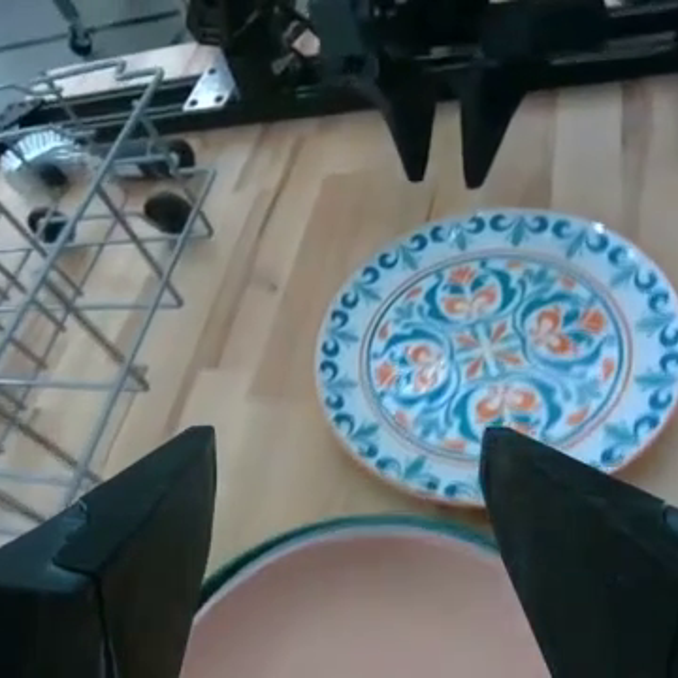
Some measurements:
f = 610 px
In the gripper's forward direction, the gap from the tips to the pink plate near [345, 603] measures 11 cm.
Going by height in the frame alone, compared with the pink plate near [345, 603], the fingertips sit higher.
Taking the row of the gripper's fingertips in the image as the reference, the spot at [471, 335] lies above it.
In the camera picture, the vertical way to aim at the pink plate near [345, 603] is down.
